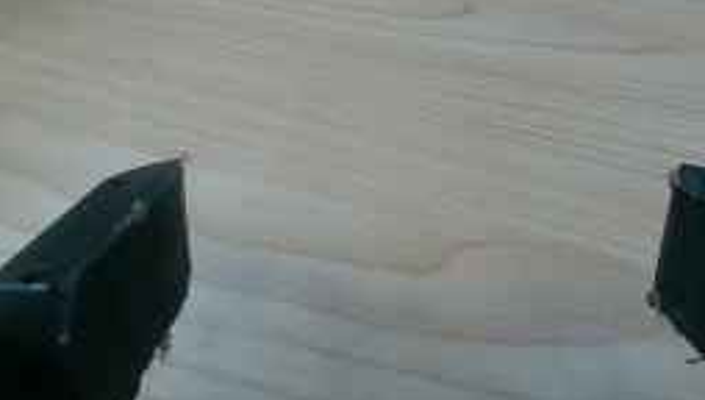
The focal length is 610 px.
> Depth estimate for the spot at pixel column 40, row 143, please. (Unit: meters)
0.161 meters.
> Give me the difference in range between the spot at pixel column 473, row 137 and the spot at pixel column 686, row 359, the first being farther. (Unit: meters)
0.039 meters.
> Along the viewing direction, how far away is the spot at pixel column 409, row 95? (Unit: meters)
0.177 meters.
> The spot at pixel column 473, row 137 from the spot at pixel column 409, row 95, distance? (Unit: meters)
0.024 meters.
